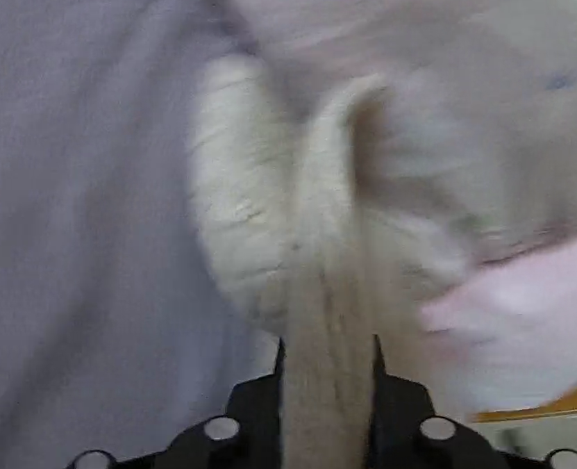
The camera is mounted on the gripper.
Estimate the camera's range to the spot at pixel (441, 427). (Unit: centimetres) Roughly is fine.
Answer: 7 cm.
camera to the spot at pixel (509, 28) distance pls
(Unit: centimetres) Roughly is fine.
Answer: 14 cm.
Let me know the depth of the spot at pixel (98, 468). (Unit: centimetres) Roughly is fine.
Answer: 7 cm.
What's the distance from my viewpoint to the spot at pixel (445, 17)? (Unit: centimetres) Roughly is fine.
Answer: 14 cm.
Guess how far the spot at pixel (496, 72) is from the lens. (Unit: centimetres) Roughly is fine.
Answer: 16 cm.
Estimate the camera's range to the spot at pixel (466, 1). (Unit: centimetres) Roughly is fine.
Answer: 13 cm.
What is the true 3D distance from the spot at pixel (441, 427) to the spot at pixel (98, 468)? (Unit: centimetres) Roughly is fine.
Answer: 7 cm.
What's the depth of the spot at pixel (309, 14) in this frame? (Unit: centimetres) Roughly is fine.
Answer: 15 cm.
